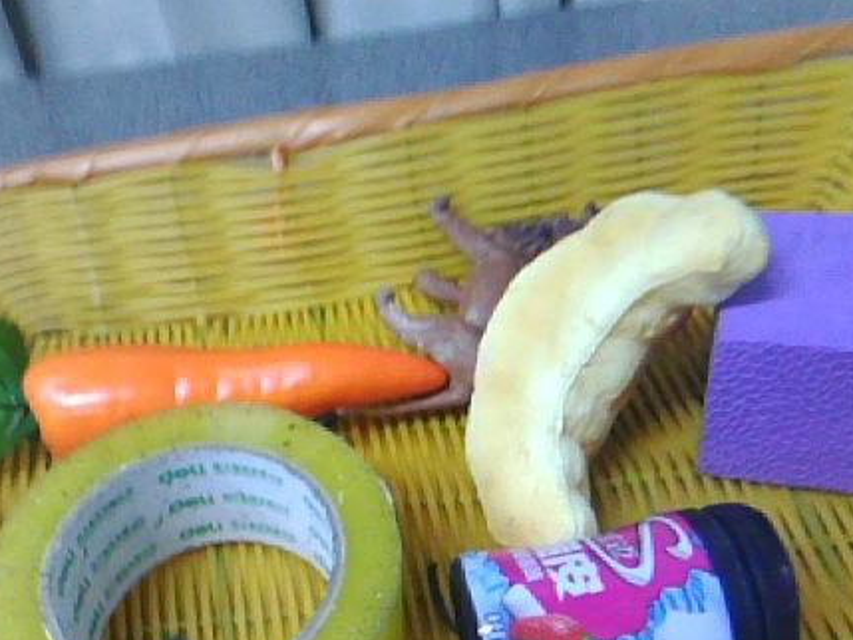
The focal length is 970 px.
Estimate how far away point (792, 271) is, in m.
0.284
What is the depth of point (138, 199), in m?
0.371
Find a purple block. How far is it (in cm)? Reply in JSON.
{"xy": [834, 348], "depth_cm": 26.3}
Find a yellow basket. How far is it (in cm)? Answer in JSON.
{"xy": [259, 229], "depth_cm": 37.8}
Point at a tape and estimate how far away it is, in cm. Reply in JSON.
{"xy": [187, 478], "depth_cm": 29.2}
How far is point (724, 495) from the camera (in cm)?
31.1
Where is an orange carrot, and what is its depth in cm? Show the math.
Pixel: (82, 392)
Endpoints: (33, 407), (392, 349)
Size in pixels = √((392 - 33)² + (407 - 349)²) = 364 px
True size ≈ 12.2 cm
Depth = focal length · true size / size in pixels = 970 · 12.2 / 364 = 32.5 cm
